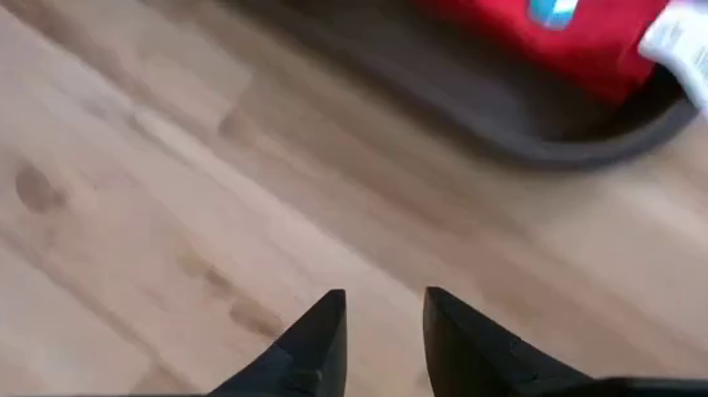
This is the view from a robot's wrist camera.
The horizontal offset in the image from the tool tip to the red napkin near 580,45 is 93 millimetres to the right.
Relative to where the gripper currently aims, the white tag near 697,58 lies 131 millimetres to the right and 63 millimetres up.
The fingertips would come level with the red napkin near 580,45 after a forward move of 100 millimetres.
Along where the gripper points, the separation between its tips and the white tag near 697,58 is 83 millimetres.
